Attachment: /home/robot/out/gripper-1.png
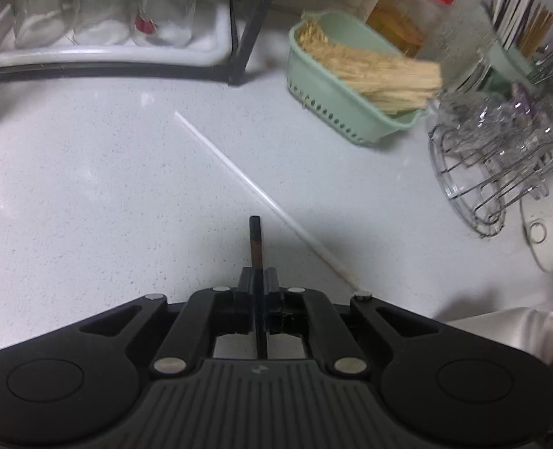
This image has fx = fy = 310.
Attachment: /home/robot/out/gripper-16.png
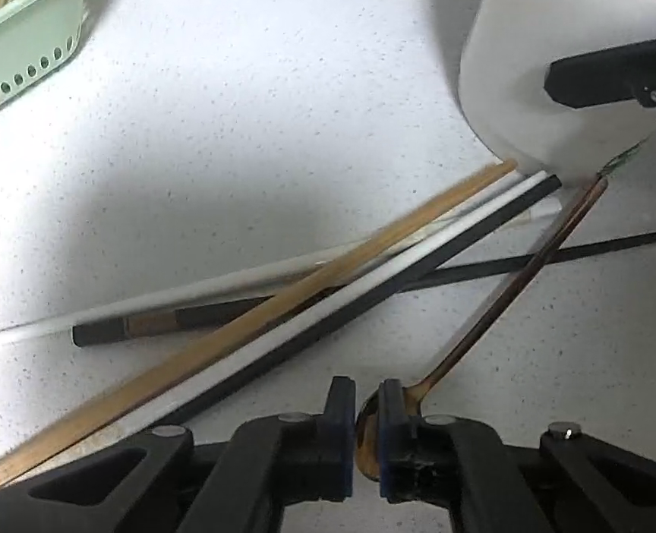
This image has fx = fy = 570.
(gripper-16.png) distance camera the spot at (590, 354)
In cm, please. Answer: 19.0
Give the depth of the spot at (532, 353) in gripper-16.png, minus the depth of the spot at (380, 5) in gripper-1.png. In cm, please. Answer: -7.1
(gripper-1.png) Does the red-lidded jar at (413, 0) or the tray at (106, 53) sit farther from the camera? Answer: red-lidded jar
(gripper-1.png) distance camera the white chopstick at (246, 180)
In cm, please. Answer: 22.8
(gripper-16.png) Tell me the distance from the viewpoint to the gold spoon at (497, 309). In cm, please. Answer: 19.5
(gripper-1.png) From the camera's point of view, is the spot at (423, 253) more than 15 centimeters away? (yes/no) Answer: yes
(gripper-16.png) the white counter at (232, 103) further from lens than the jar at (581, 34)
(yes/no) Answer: yes
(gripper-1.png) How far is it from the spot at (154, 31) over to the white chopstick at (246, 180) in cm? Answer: 16.0
